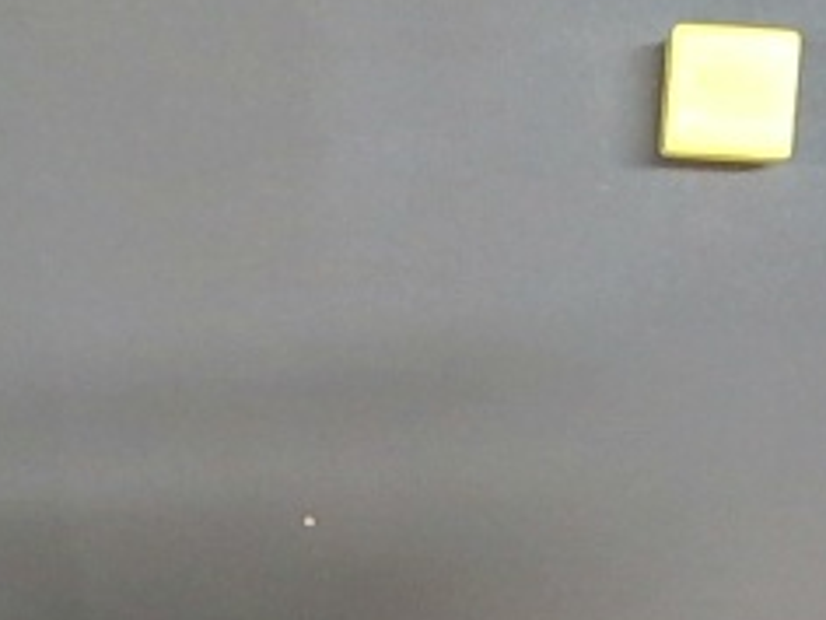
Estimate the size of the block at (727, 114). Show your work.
Real size ≈ 5.5 cm
Edge pixels: (725, 168), (733, 24)
Size in the image = sqrt((733 - 725)^2 + (168 - 24)^2) = 144 px
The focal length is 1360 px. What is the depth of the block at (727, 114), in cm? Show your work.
Depth = focal length * real size / size in the image = 1360 * 5.5 / 144 = 51.9 cm
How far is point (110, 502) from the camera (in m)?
0.609
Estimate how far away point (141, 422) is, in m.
0.603
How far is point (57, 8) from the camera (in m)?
0.575
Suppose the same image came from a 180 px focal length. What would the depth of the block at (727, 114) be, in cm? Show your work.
Depth = focal length * real size / size in the image = 180 * 5.5 / 144 = 6.9 cm
